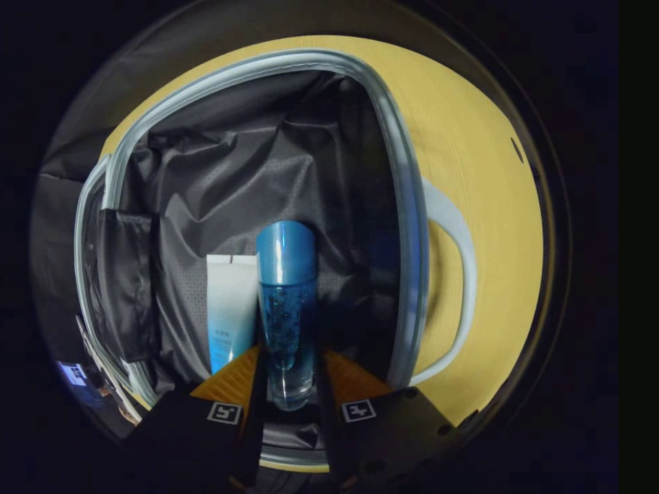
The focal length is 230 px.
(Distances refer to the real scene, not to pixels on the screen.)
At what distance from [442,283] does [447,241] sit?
1.63 inches

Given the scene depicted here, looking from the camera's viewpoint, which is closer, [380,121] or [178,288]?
[380,121]

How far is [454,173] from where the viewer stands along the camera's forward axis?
170 mm

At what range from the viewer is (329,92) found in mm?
134

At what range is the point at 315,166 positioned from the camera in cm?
17.0

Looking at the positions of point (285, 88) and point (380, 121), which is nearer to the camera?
point (380, 121)

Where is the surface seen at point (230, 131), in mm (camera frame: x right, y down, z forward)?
(-96, -139, 177)

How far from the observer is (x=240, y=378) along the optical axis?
0.295 ft

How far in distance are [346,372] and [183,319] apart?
173 millimetres

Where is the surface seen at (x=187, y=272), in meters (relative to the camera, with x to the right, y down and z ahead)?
(-0.137, 0.029, 0.175)

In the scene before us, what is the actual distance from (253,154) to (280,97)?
69 millimetres

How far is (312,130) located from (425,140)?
0.11 m

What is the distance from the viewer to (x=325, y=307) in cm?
15.7

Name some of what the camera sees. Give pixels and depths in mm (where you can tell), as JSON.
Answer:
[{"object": "blue bottle", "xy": [287, 302], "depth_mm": 127}, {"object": "white tube", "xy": [229, 309]}]

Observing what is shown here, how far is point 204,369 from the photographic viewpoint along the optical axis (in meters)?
0.17

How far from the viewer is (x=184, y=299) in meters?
0.17

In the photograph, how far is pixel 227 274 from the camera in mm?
161
